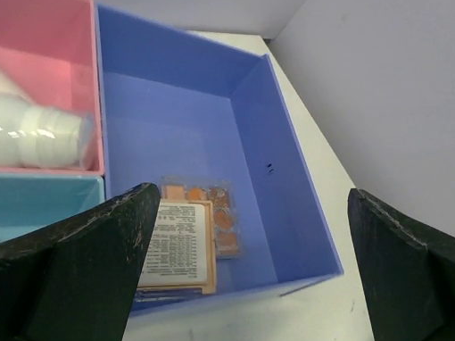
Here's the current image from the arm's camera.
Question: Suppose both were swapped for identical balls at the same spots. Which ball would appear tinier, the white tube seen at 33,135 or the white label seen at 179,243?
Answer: The white label

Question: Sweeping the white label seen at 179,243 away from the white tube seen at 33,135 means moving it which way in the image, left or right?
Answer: Right

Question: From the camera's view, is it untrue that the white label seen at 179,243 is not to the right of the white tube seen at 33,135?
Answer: Yes

